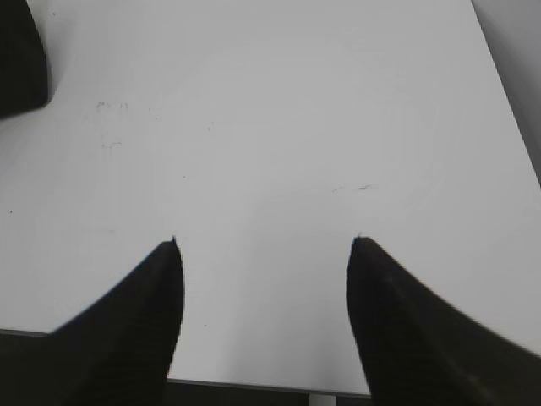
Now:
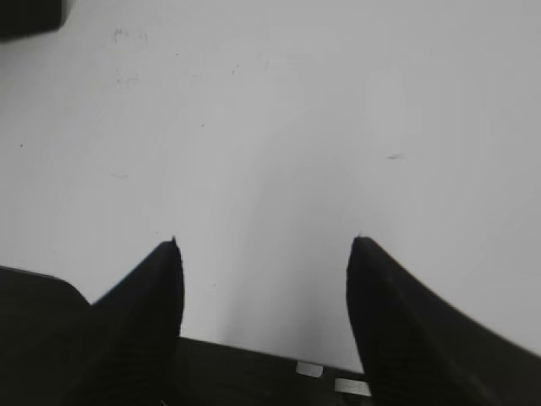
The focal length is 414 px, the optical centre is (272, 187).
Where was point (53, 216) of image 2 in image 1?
[44, 277]
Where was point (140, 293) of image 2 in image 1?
on the gripper
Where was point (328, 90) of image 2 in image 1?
[299, 134]
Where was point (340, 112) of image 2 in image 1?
[312, 152]
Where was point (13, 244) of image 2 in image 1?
[5, 308]
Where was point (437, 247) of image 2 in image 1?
[421, 264]
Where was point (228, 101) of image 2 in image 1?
[208, 152]
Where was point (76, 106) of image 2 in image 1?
[63, 172]
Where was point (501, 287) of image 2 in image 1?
[489, 295]
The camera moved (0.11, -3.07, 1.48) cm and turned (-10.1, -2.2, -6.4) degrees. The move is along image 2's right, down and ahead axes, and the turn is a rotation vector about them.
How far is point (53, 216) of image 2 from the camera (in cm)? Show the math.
In image 1: (44, 277)
Lens distortion: small
With the camera's turn undone = (44, 277) rotated by (10.1, 2.2, 6.4) degrees = (64, 178)
Shift in y = 178 - 216 = -38 px
Pixels from centre = 178 - 187 = -9 px
Depth = (focal length * move down - pixels from centre * move ahead) / shift = (414 * (-3.07) - (-9) * 1.48) / (-38) = (-1270.98 - (-13.32)) / (-38) = -1257.66 / (-38) = 33.1 cm
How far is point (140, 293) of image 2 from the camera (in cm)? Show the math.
In image 1: it moves with the camera, so can't triangulate
Depth by eye ≈ 8.8 cm
